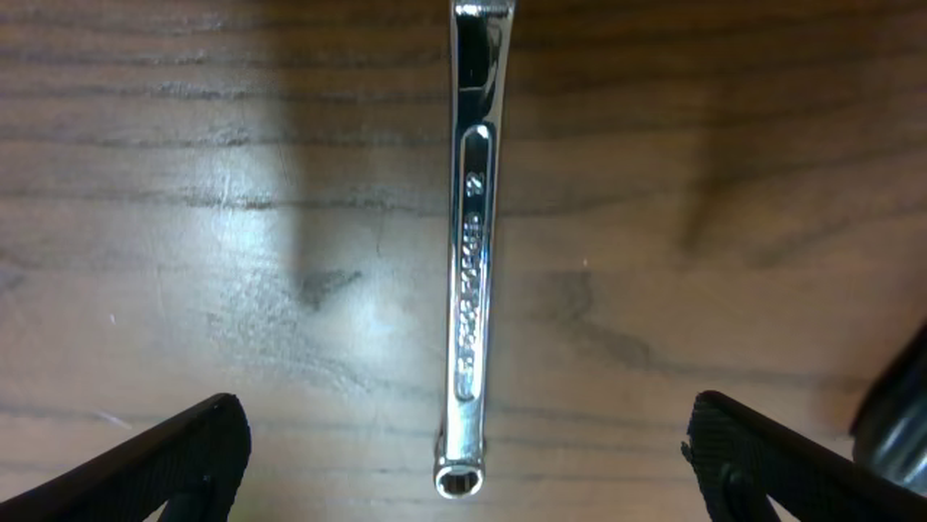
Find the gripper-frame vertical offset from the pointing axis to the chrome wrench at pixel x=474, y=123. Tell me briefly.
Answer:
Approximately 57 mm up.
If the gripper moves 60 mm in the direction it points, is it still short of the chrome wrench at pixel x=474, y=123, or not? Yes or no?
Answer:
no
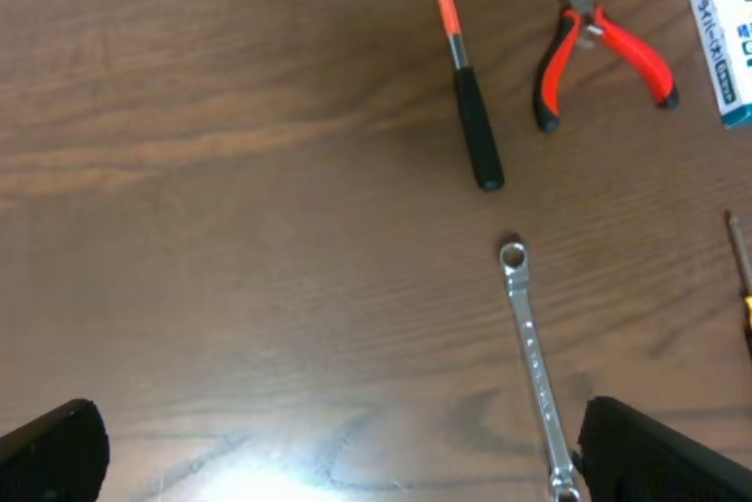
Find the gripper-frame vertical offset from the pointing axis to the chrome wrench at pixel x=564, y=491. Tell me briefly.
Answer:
Approximately 186 mm down.
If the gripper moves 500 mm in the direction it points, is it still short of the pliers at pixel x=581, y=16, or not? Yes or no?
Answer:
no
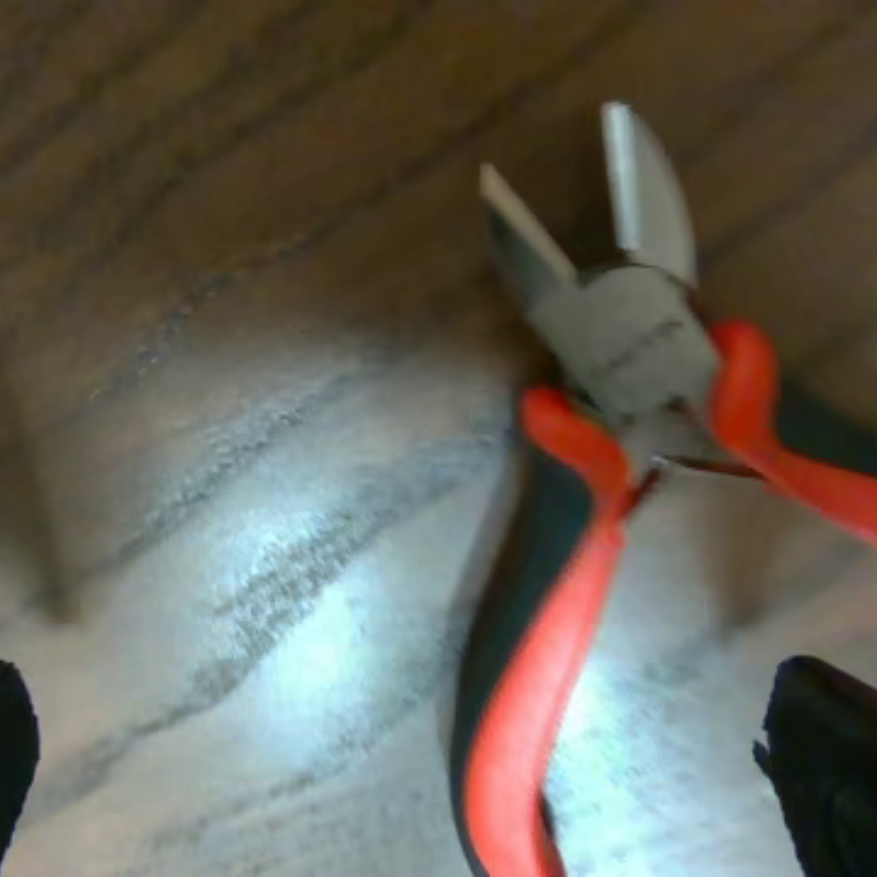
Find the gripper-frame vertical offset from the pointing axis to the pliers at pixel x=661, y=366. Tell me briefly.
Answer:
Approximately 45 mm up.
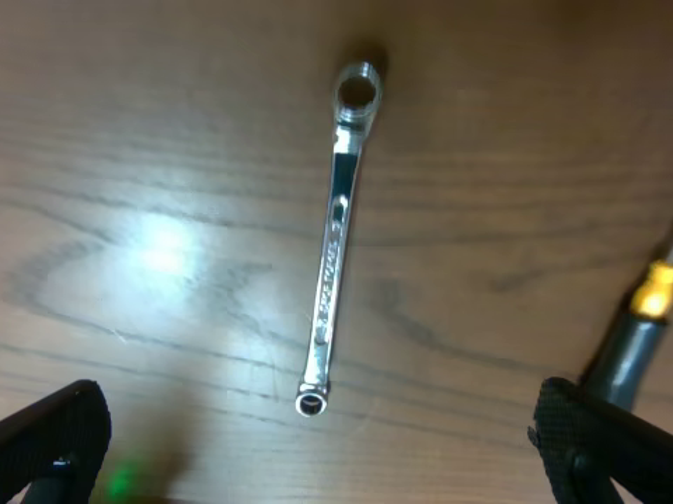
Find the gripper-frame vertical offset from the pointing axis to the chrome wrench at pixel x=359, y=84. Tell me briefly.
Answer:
Approximately 57 mm up.
